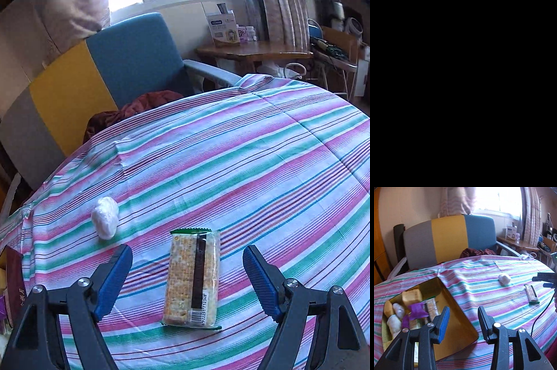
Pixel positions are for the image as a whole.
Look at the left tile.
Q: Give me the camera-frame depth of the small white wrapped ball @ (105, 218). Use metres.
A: I'd say 0.21m.
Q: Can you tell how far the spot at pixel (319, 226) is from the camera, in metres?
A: 0.15m.
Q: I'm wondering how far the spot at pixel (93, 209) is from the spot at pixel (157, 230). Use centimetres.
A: Best guess: 10cm.
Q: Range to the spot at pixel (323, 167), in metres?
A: 0.20m.
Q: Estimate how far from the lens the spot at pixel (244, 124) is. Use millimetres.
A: Roughly 291mm.
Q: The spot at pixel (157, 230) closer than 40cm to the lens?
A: yes
